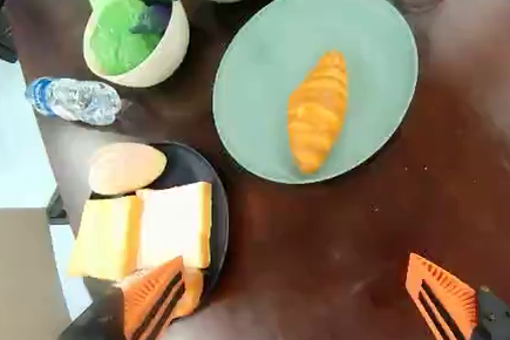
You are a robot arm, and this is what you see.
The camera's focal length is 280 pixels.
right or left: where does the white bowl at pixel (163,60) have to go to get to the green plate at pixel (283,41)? Right.
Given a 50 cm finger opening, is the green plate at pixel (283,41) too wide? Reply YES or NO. NO.
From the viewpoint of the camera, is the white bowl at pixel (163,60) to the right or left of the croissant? Left.
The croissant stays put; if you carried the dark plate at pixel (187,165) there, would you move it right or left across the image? Right.
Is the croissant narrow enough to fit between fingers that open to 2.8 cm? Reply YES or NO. NO.
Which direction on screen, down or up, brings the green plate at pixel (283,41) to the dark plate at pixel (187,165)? Down.
